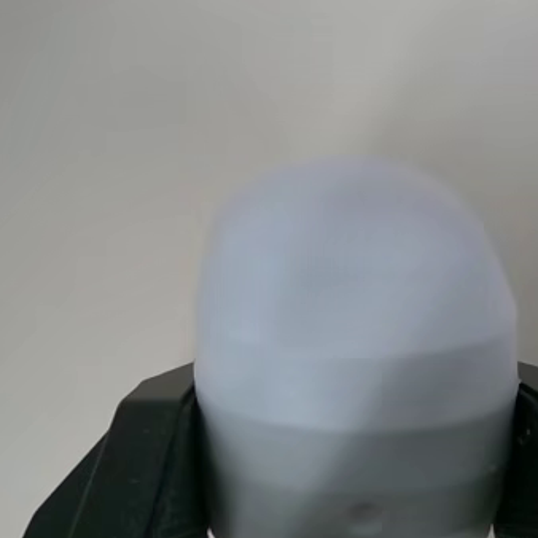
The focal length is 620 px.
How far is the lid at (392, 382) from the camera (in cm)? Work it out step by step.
Physical size: about 3.9 cm
Endpoints: (194, 382), (518, 382)
Size in the image = 518 - 194 = 324 px
Distance from the camera = focal length * physical size / size in the image = 620 * 3.9 / 324 = 7.5 cm
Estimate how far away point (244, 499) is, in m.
0.074
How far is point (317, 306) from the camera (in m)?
0.071
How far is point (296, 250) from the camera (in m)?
0.074
